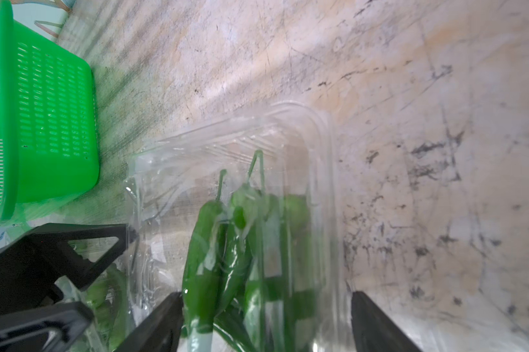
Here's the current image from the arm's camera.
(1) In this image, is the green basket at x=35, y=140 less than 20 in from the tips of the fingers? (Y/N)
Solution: Y
